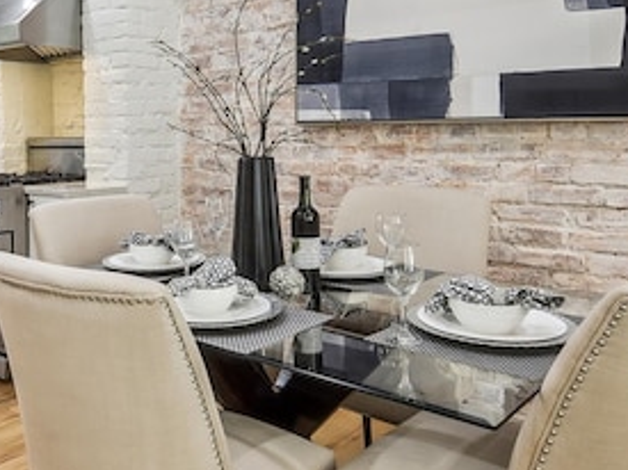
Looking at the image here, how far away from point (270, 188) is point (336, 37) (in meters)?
1.30

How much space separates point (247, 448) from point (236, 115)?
218 cm

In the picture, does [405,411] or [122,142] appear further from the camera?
[122,142]

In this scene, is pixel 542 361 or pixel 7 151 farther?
pixel 7 151

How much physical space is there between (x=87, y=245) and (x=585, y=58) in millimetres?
1724

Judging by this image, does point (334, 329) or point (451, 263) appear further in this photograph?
point (451, 263)

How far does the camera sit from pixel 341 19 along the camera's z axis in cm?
294

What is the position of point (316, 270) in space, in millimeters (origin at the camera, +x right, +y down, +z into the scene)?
(-6, 90, 1870)

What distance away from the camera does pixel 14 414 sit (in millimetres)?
2866

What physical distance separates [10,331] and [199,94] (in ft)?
8.34

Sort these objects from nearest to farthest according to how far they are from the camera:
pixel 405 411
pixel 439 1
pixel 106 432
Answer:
pixel 106 432 → pixel 405 411 → pixel 439 1

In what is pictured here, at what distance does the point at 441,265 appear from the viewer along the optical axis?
235 centimetres

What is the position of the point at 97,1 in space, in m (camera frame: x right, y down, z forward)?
(-1.11, -1.20, 3.42)

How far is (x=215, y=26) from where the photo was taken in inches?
134

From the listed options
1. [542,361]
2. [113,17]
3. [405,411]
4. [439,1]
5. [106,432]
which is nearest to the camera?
[106,432]

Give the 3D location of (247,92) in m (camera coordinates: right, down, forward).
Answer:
(-0.33, -0.68, 3.33)

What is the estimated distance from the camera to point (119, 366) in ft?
3.48

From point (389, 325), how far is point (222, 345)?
1.29ft

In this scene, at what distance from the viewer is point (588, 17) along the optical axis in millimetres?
2410

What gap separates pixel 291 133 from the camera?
3193 millimetres

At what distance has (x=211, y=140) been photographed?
3551mm

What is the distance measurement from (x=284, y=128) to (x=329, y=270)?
1.32 m

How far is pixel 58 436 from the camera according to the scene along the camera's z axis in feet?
3.86
